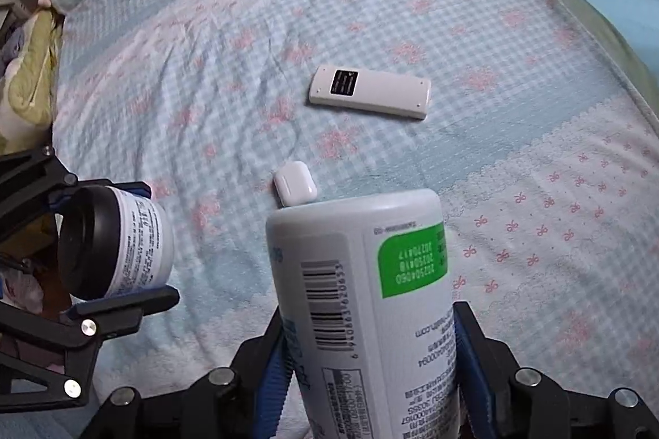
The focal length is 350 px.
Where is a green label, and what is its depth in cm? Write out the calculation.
Location: (410, 260)
Edges: (405, 233), (420, 287)
Apparent size = sqrt((420 - 405)**2 + (287 - 233)**2) = 56 px
Physical size ~ 1.3 cm
Depth = focal length * physical size / apparent size = 350 * 1.3 / 56 = 8.1 cm
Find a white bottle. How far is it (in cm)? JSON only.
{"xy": [360, 267], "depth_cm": 7.6}
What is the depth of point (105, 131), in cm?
43.9
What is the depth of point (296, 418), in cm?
34.5
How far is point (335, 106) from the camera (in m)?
0.44
